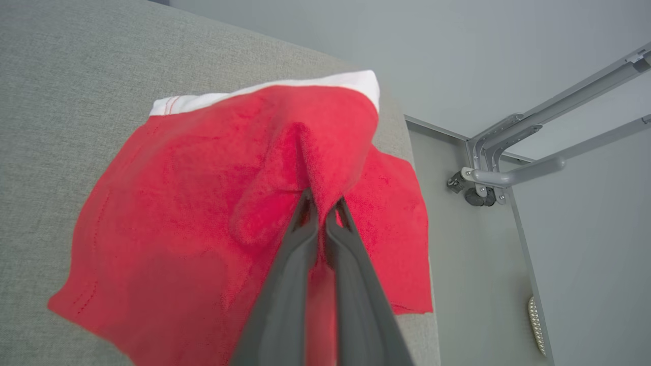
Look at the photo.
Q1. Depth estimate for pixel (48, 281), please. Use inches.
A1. approximately 5.1in

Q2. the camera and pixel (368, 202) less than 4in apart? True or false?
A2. false

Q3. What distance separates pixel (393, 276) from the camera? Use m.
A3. approximately 0.200m

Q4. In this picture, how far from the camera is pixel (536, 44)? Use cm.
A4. approximately 56.6cm

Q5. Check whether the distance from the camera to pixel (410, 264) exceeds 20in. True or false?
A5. false

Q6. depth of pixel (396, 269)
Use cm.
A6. approximately 20.3cm

